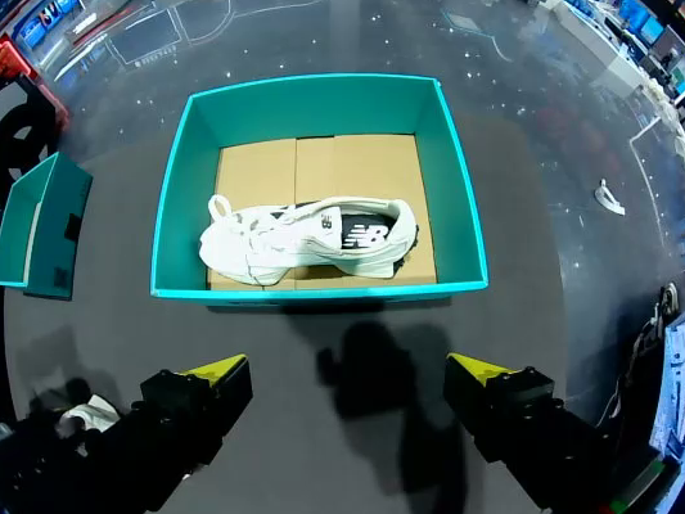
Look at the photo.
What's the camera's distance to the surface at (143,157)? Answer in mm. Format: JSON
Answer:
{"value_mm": 450}
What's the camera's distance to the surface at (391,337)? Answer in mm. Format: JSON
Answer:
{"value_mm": 377}
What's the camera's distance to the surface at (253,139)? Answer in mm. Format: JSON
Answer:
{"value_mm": 433}
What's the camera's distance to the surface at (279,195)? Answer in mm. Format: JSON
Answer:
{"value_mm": 419}
